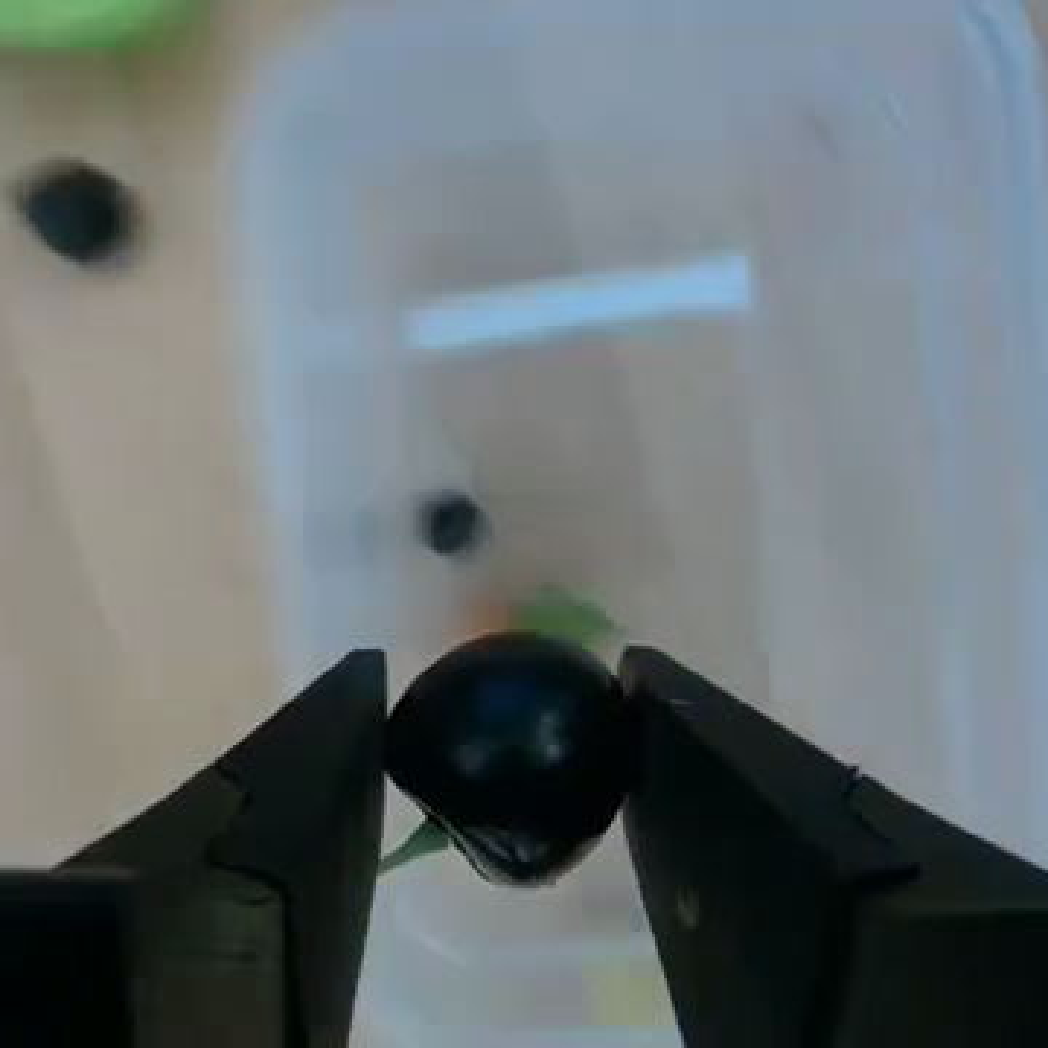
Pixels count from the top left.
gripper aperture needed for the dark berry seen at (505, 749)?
2.3 cm
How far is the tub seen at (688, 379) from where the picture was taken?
22.5 cm
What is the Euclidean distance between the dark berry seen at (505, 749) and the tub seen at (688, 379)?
16.1 cm
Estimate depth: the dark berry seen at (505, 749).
8.6 cm
